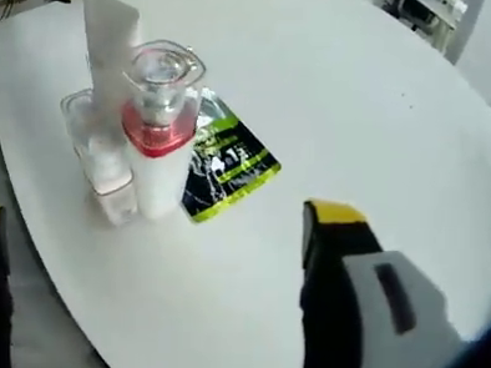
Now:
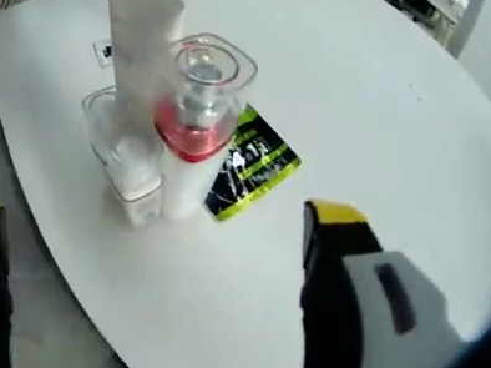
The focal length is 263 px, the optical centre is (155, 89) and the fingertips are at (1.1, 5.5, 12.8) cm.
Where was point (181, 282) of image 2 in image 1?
[156, 280]
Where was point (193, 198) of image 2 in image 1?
[168, 198]
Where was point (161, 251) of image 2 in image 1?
[139, 250]
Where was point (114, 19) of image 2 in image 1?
[88, 29]
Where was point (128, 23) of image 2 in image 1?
[99, 32]
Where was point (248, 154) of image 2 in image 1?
[228, 158]
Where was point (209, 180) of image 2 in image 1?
[182, 180]
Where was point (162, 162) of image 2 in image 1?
[129, 158]
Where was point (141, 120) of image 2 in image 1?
[111, 120]
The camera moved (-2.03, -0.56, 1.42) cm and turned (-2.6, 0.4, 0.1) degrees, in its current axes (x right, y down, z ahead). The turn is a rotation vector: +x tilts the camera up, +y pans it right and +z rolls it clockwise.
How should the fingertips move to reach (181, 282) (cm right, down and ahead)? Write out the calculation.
In image 1: (156, 280)
Lens distortion: too large to triangulate
Depth by eye ≈ 17.1 cm
Right of the camera ≈ 2.1 cm
Down from the camera ≈ 15.7 cm
From the fingertips = (right, down, depth) − fingertips = (2.1, 15.7, 17.1) − (1.1, 5.5, 12.8) = (1.0, 10.2, 4.3) cm
Between the fingers? no
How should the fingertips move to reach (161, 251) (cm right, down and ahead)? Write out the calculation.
In image 1: (139, 250)
Lens distortion: too large to triangulate
Depth by eye ≈ 19.1 cm
Right of the camera ≈ 0.5 cm
Down from the camera ≈ 13.6 cm
From the fingertips = (right, down, depth) − fingertips = (0.5, 13.6, 19.1) − (1.1, 5.5, 12.8) = (-0.6, 8.1, 6.3) cm
Between the fingers? no
